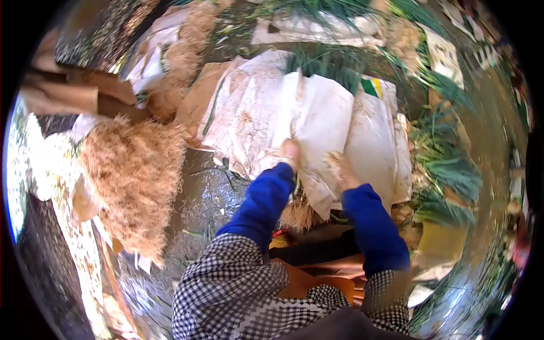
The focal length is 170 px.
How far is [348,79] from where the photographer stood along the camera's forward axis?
2.197 feet

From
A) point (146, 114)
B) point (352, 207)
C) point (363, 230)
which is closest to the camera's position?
point (363, 230)

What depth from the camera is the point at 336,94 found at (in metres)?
0.637

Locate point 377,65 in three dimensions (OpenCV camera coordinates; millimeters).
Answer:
(599, -618, 731)

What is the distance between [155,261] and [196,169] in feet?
2.610

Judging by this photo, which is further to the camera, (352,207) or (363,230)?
(352,207)

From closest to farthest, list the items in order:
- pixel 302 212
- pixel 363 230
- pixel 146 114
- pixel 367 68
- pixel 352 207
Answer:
pixel 363 230 < pixel 352 207 < pixel 302 212 < pixel 367 68 < pixel 146 114

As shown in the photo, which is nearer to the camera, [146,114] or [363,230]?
[363,230]

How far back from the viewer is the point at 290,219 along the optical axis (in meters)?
0.632

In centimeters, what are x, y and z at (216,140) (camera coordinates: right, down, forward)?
(-30.3, -16.9, 86.5)

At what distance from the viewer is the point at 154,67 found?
32.43 inches

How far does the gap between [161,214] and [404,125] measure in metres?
1.349

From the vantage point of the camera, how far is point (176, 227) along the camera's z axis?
0.927m

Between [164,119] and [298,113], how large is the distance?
31.76 inches

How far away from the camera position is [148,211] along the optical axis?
701 mm

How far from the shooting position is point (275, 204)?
42.6 centimetres

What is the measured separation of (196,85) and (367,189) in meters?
1.087

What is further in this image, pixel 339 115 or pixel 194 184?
pixel 194 184

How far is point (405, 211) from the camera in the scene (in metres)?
0.591

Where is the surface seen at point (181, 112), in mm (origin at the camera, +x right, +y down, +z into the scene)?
(-558, -361, 893)

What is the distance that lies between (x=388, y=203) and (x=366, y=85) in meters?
0.611

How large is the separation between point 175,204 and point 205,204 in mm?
236

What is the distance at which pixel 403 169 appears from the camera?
590mm
